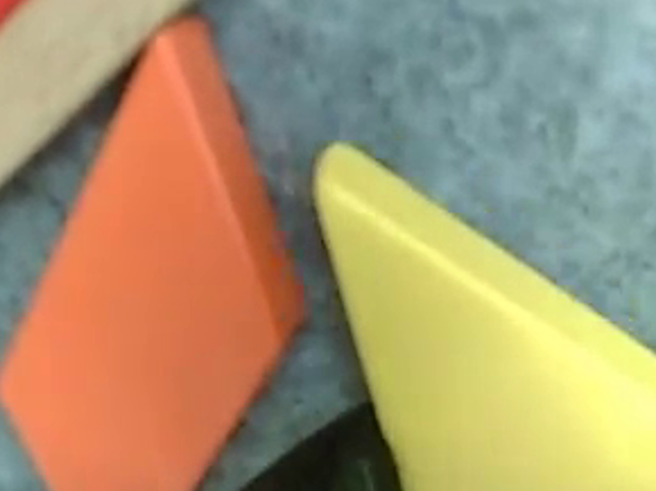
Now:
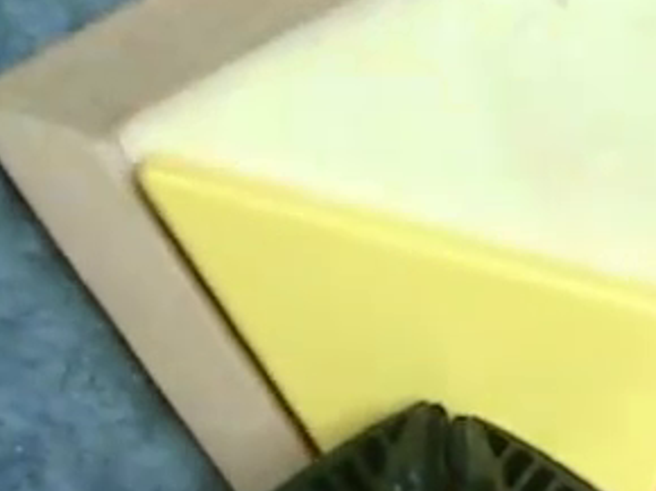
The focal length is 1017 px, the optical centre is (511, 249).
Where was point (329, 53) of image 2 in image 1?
out of view
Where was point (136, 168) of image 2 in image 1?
out of view
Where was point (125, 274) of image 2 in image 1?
out of view
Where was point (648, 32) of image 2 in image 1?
out of view
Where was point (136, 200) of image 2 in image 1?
out of view
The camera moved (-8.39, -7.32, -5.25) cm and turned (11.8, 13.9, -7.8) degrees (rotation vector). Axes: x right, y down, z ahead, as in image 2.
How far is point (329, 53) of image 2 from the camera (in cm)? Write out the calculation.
Match in image 1: out of view, so can't triangulate
Depth ≈ 11.3 cm
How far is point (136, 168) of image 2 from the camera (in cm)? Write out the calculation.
Match in image 1: out of view, so can't triangulate
Depth ≈ 11.2 cm
